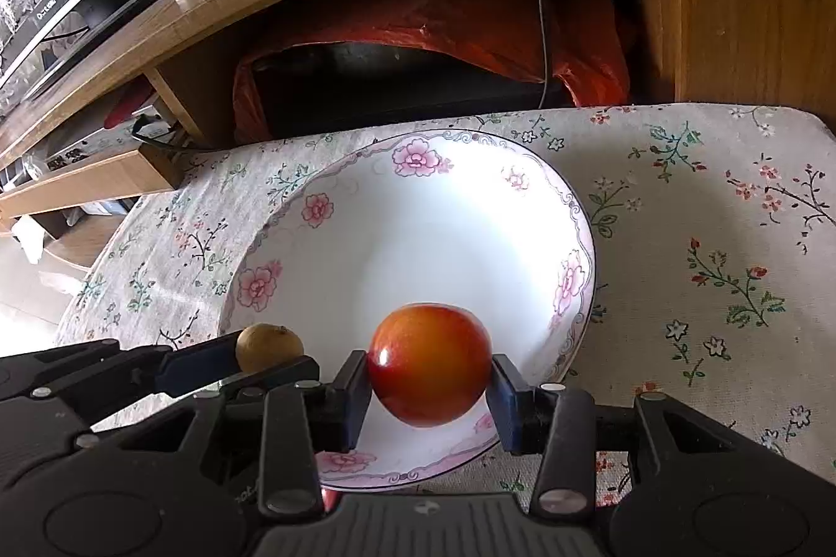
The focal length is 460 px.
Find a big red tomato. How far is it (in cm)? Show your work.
Location: (430, 353)
Edges: (367, 365), (490, 365)
Apparent span = 490 - 367 = 123 px
Actual span: about 3.4 cm
Depth = focal length * actual span / apparent span = 460 * 3.4 / 123 = 12.7 cm
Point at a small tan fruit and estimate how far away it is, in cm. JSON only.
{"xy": [261, 347], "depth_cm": 18.3}
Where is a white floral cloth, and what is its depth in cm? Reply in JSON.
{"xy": [741, 294], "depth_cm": 16.2}
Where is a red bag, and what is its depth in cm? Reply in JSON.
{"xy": [461, 0], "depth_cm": 31.8}
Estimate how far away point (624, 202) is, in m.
0.211
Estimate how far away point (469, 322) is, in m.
0.129
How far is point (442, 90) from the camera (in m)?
0.354
